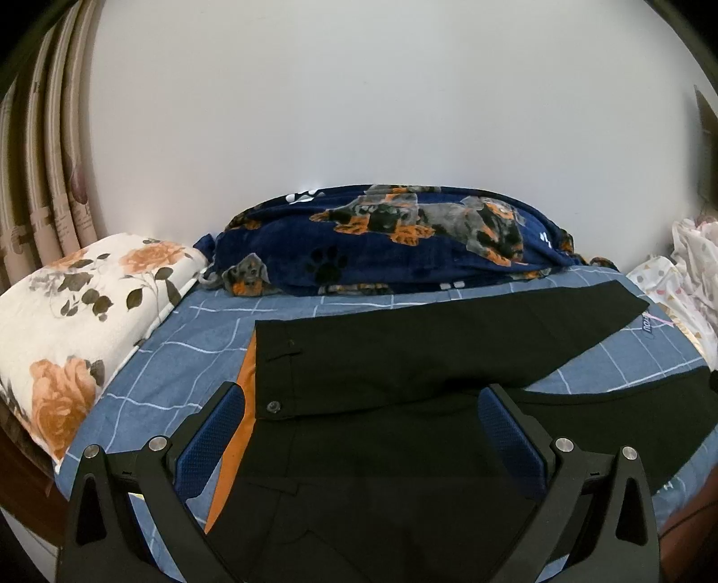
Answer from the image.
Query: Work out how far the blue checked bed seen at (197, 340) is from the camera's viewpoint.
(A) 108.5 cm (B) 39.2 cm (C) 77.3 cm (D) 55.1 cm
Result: B
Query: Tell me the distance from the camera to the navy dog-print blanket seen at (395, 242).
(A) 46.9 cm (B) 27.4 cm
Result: A
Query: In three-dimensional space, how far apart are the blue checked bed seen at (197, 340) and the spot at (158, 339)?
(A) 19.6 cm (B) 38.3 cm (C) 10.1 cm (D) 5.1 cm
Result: C
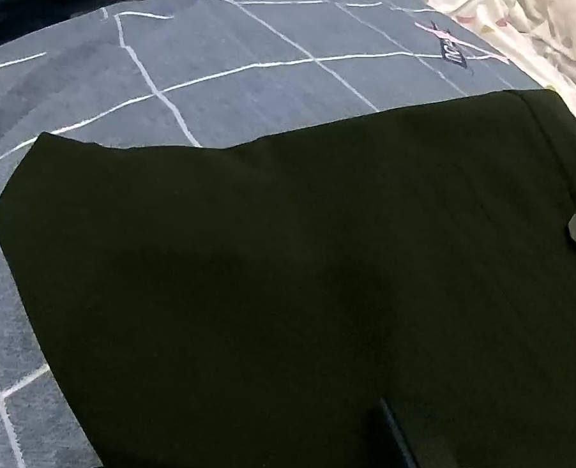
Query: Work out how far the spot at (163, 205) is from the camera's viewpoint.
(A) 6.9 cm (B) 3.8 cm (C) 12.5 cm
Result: C
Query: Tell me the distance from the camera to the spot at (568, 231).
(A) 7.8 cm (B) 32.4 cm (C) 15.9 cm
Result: C
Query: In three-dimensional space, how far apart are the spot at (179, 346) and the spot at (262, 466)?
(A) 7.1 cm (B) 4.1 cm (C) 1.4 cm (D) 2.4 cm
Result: B
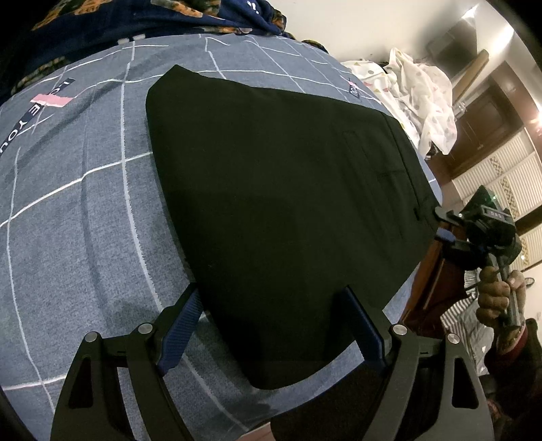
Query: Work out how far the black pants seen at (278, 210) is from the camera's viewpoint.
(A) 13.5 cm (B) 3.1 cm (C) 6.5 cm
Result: A
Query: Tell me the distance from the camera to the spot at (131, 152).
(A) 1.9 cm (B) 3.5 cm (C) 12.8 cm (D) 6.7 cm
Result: C
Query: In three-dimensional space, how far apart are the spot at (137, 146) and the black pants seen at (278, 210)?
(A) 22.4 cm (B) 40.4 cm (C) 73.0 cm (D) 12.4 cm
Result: D
